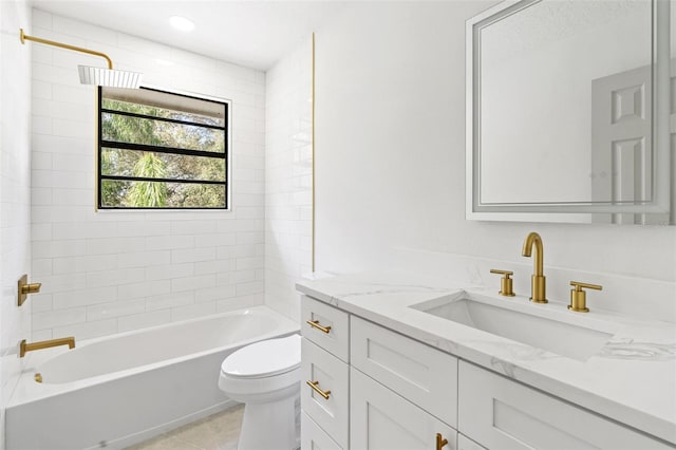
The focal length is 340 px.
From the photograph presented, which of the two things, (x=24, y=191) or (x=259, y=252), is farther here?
(x=259, y=252)

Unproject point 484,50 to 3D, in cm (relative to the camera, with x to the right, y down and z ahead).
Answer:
(57, -68, 131)

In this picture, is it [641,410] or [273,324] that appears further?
[273,324]

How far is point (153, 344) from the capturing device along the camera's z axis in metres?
2.54

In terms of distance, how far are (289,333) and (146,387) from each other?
92cm

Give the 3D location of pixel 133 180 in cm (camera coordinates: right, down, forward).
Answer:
(-156, -34, 256)

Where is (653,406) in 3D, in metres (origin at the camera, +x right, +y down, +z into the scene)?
(0.48, 0.28, 0.51)

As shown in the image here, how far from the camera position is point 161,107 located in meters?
2.65

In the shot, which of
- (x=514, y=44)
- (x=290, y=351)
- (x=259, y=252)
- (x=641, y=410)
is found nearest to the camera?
(x=641, y=410)

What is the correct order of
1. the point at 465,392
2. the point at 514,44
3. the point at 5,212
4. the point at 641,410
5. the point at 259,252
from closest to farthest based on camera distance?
the point at 641,410 → the point at 465,392 → the point at 514,44 → the point at 5,212 → the point at 259,252

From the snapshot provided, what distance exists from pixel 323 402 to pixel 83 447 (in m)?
1.47

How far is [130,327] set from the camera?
8.25 ft

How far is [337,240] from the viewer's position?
85.1 inches

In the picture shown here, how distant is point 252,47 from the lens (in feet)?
8.56

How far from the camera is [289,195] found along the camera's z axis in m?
2.72

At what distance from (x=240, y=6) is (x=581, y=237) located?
224 cm

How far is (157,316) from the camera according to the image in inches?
103

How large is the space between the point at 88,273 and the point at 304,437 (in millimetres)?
1996

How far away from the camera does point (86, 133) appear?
7.65 feet

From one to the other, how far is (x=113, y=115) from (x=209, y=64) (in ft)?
2.80

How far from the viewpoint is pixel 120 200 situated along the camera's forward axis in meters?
2.53

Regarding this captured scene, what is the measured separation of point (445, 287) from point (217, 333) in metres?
2.18

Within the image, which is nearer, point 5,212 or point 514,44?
point 514,44
